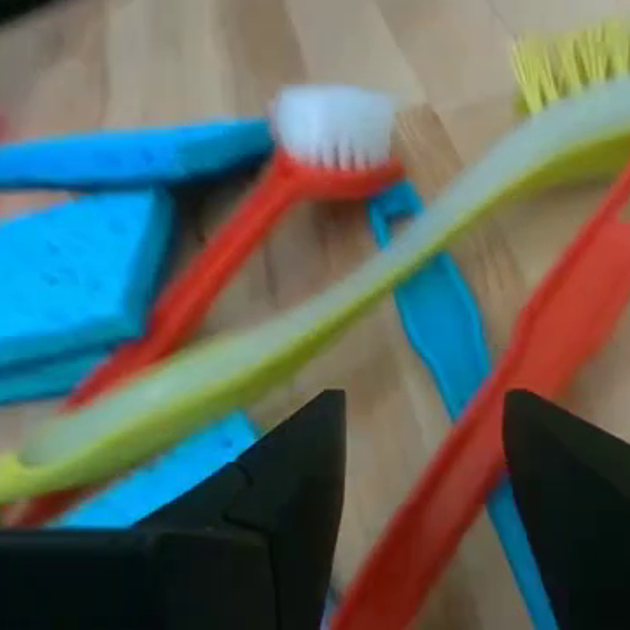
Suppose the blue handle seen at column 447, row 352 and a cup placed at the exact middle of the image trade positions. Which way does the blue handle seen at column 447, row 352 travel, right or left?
left
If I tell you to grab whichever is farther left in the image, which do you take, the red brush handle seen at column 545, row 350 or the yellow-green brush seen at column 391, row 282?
the yellow-green brush
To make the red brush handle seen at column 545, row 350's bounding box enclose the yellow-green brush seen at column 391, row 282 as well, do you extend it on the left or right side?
left
